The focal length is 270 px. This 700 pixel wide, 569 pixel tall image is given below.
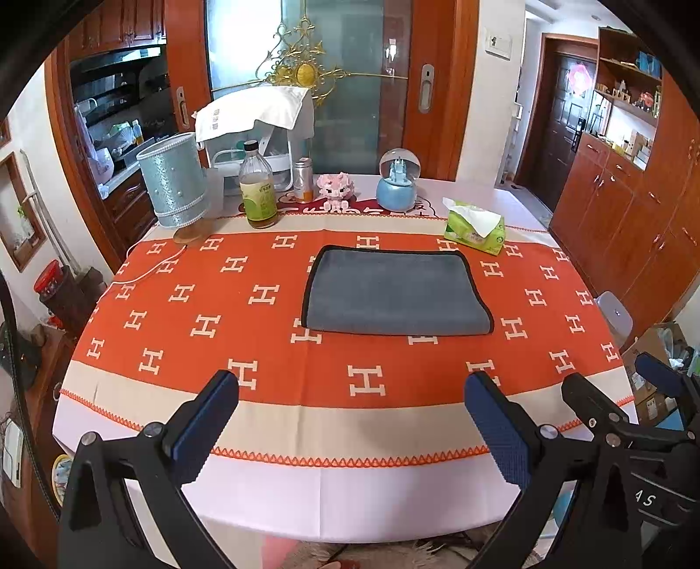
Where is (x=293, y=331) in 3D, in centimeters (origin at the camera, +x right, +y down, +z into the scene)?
(-8.3, 5.3, 40.5)

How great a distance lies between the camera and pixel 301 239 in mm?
560

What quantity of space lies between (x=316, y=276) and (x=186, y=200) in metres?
0.324

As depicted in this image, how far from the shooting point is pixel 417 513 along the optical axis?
0.761 feet

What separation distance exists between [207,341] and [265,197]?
12.79 inches

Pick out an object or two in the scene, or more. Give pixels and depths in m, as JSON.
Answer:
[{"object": "orange tablecloth", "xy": [210, 306], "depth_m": 0.433}, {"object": "green tissue pack", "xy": [474, 230], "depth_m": 0.510}, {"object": "snow globe", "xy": [397, 186], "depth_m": 0.598}, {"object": "can", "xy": [303, 179], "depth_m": 0.624}, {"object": "pink toy", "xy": [334, 190], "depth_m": 0.613}, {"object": "bottle", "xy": [258, 192], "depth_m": 0.518}]

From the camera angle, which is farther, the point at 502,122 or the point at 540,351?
the point at 502,122

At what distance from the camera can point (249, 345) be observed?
1.266ft

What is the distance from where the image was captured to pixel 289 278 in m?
0.482

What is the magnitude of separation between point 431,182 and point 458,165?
0.407 feet

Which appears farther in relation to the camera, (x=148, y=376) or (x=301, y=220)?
(x=301, y=220)

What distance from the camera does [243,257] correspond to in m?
0.521

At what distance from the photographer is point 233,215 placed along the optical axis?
2.080 feet

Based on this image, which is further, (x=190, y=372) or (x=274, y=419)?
(x=190, y=372)

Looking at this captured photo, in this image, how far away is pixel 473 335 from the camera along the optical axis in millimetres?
401

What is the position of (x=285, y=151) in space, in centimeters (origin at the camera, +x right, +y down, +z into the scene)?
(-16.6, -38.5, 62.5)

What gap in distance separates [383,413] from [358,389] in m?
0.047

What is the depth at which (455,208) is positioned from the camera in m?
0.519
